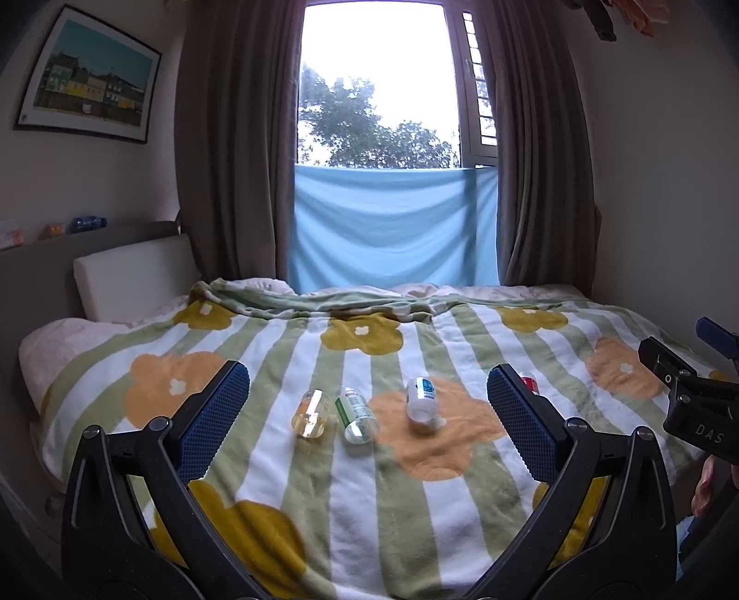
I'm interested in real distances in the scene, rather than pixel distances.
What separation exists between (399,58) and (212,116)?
1.039 metres

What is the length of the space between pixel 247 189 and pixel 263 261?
13.08 inches

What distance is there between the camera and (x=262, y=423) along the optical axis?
482 millimetres

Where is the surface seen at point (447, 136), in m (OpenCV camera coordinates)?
(0.414, -0.785, 1.345)

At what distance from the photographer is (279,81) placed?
102.7 centimetres

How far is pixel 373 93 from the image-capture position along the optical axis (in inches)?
49.98

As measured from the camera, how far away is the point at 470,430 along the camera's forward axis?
1.496 feet

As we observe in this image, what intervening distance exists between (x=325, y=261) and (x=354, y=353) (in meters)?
0.771

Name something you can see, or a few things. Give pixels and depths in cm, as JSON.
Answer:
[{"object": "blanket", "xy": [416, 508], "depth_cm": 30.8}]

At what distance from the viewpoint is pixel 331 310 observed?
0.986m

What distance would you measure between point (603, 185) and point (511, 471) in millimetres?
1459

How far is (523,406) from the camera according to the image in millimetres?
82

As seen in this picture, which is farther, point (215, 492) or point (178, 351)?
point (178, 351)

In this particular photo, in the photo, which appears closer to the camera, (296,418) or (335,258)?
(296,418)

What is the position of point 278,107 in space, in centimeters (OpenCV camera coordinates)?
(-41.8, -79.8, 106.9)

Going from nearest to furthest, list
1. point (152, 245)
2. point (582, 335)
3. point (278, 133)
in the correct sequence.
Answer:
point (582, 335), point (152, 245), point (278, 133)

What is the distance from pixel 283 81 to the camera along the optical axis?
3.368 ft

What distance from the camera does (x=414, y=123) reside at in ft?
4.339
